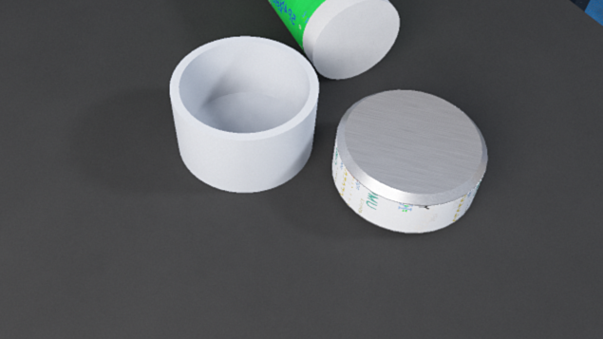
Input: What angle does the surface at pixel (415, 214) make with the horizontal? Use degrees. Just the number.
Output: 90
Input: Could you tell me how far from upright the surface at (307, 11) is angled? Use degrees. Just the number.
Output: 31
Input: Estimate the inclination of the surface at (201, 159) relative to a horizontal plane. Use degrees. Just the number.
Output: 89
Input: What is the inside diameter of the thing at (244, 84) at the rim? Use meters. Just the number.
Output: 0.07
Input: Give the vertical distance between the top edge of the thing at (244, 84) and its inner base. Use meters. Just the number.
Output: 0.04
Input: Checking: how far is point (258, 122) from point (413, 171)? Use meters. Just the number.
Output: 0.11
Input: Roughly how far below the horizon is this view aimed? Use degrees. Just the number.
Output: 52
